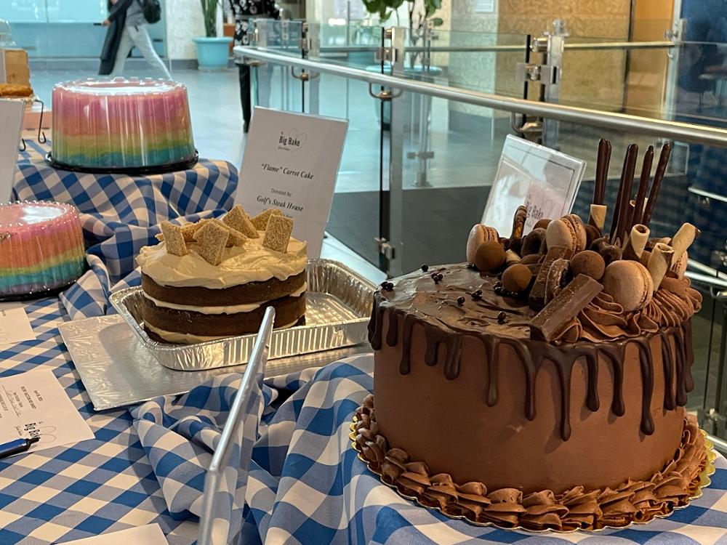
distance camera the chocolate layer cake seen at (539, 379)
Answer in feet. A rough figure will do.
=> 3
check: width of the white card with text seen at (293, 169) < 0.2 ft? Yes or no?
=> No.
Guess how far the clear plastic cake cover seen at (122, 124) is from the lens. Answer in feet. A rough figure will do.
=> 6
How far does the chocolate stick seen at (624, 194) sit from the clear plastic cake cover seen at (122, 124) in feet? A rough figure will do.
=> 3
